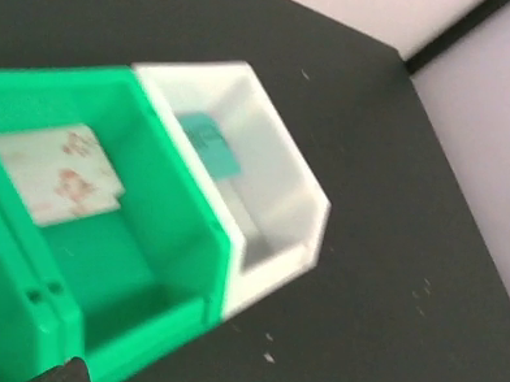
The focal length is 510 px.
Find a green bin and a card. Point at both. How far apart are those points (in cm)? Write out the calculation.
Green bin: at (143, 267), depth ≈ 37.1 cm
Card: at (61, 174), depth ≈ 33.3 cm
Gap in the image plane ≈ 7.6 cm
Depth gap = 37.1 - 33.3 = 3.8 cm
Distance = √(gap in the image plane² + depth gap²) = √(7.6² + 3.8²) = 8.5 cm
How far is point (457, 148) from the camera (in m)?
0.93
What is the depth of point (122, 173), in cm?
36.5
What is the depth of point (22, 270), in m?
0.24
